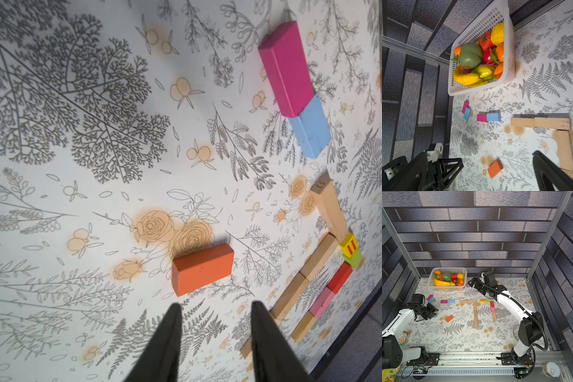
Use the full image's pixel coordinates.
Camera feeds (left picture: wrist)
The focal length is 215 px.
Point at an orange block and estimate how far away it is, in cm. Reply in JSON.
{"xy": [202, 269], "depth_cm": 19.7}
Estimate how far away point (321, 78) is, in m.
0.207
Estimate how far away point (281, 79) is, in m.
0.164
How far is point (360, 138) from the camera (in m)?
0.290
